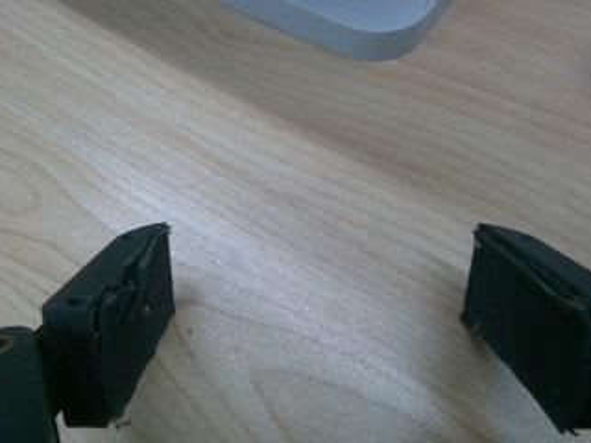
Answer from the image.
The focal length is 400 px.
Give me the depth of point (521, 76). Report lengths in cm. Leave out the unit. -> 14.5
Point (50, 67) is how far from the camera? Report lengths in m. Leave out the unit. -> 0.144
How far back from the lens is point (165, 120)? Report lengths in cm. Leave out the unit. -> 13.2
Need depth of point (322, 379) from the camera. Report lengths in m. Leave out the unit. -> 0.094
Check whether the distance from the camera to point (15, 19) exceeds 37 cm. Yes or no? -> No.
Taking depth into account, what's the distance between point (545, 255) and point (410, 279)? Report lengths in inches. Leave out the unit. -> 1.4
